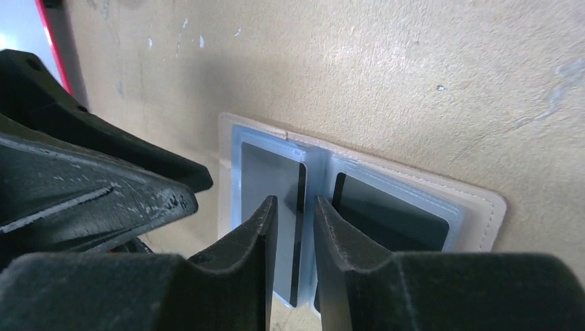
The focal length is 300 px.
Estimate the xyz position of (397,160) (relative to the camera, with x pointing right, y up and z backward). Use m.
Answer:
(0.042, 0.004, -0.127)

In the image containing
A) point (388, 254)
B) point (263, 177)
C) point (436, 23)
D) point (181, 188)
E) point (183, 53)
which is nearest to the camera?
point (388, 254)

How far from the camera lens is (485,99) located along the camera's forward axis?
0.102 metres

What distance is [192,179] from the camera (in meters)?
0.168

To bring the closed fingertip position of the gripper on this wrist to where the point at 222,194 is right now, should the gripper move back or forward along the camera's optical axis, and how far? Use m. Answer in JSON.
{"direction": "forward", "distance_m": 0.070}

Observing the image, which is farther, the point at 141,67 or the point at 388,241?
the point at 141,67

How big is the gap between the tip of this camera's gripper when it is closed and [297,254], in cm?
3.5

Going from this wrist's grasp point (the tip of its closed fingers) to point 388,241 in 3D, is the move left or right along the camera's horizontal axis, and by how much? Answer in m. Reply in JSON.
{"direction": "right", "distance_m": 0.042}

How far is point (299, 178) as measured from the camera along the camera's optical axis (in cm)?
15.3

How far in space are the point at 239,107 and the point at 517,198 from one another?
14.8 centimetres

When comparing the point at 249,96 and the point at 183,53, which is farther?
the point at 183,53

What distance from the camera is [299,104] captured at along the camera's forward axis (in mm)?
154

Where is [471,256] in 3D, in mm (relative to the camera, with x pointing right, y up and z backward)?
(20, -10, -34)

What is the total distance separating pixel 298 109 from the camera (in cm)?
15.5

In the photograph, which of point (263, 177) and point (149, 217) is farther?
point (263, 177)

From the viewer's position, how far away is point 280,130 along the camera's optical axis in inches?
6.52

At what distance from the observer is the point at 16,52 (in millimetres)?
151

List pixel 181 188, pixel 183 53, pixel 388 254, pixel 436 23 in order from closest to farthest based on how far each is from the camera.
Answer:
1. pixel 388 254
2. pixel 436 23
3. pixel 181 188
4. pixel 183 53

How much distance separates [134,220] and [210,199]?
101mm

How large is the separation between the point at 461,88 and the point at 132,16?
260 mm

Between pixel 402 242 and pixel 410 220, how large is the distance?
0.011 metres

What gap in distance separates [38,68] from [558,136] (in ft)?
0.761

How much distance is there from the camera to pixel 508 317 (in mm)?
30

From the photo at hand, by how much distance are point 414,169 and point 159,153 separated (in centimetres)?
12.9

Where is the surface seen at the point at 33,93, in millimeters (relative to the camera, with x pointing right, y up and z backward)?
(-132, 39, -148)

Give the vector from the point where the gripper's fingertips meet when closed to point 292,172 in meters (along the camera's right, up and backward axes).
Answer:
(-0.001, 0.014, -0.005)

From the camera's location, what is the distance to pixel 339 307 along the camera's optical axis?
0.064m
